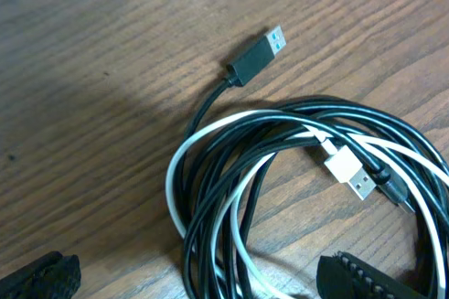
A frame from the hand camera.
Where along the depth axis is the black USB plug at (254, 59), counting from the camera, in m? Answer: 0.161
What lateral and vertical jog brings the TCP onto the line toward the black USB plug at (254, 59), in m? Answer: right by 0.030; up by 0.052
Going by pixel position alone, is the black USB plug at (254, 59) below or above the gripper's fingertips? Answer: above
